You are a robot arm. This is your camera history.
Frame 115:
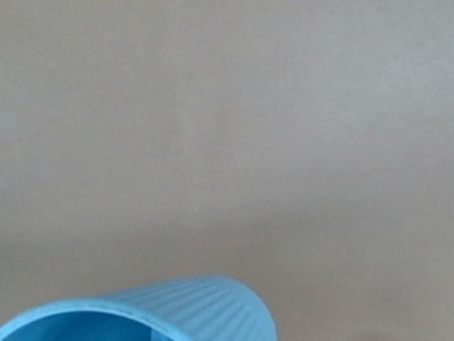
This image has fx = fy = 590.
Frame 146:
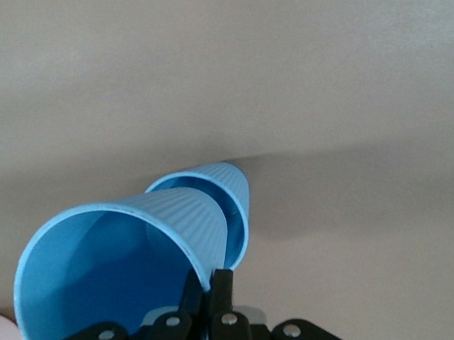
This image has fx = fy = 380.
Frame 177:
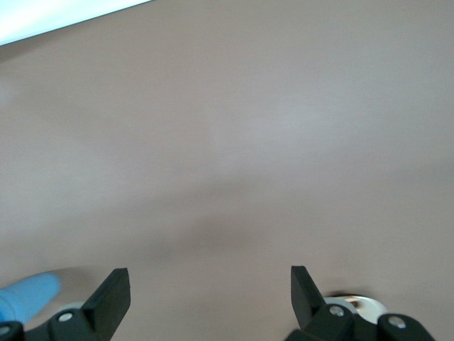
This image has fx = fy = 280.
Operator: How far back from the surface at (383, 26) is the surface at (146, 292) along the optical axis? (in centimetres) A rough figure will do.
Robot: 9 cm
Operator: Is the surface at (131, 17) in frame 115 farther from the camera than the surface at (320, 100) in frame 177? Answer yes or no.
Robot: yes
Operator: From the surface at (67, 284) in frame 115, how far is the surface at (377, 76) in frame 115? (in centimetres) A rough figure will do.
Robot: 37 cm
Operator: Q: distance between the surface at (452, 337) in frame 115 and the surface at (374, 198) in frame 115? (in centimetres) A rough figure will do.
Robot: 16 cm
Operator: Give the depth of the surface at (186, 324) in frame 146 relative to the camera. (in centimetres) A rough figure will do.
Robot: 12 cm
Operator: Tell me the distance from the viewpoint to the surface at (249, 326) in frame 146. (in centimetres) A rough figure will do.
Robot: 12 cm
